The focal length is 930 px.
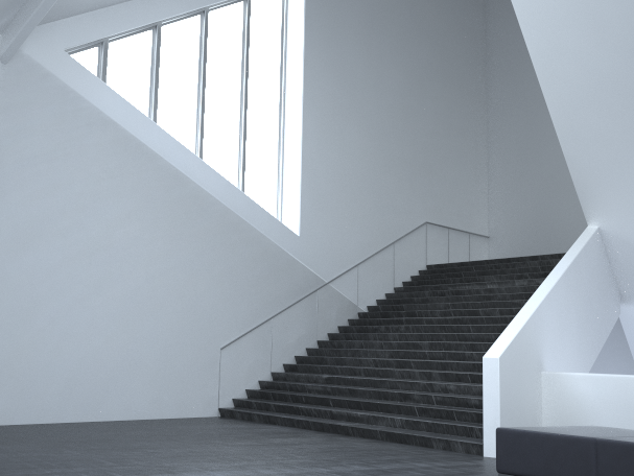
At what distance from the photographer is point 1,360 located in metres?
13.8

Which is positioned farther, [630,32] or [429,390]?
[429,390]

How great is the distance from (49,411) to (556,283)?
26.9 ft

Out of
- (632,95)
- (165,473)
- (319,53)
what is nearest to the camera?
(165,473)

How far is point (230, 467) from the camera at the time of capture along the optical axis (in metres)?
9.94

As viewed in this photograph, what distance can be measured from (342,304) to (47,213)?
26.8 ft

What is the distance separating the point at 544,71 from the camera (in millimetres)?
15015

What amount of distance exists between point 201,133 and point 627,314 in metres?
9.28

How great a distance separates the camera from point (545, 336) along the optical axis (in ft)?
46.3

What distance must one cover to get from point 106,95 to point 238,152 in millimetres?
4112

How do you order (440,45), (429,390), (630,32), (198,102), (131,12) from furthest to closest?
(440,45) > (198,102) > (131,12) > (429,390) > (630,32)

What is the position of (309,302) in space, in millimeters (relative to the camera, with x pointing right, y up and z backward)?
(-167, -1372, -19983)

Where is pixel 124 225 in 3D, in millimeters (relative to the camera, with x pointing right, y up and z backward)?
(-3349, 207, -15948)

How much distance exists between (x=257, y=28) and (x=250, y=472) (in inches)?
496

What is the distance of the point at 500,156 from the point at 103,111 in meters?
14.0

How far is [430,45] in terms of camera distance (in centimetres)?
2481

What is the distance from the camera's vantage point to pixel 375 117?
22471mm

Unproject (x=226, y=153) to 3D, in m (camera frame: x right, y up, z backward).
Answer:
(-1.88, 1.74, -19.03)

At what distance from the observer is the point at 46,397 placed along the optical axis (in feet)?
47.4

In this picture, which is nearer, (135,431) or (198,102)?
(135,431)

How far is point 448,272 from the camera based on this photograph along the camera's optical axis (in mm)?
22798

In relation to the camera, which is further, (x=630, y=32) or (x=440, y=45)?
(x=440, y=45)

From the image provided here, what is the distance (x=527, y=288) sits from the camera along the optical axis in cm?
1889
